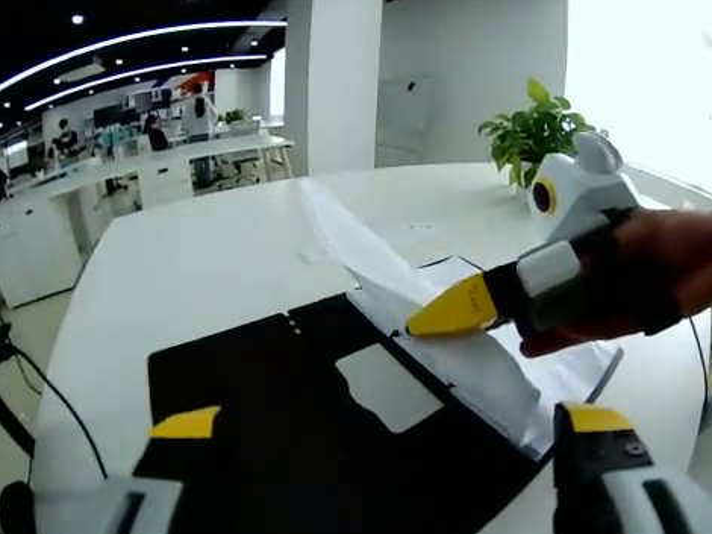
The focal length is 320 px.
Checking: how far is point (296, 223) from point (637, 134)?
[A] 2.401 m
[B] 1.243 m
A
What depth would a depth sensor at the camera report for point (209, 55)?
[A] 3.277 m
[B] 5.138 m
B
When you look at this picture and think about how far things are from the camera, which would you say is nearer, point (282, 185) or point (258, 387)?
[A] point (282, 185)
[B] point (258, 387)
B
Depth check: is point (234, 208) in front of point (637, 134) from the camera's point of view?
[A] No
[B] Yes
B
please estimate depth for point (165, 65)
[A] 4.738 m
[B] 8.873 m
A
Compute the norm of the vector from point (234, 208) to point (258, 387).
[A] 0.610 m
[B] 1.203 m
A
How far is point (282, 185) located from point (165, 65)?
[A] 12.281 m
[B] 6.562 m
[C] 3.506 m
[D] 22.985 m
B
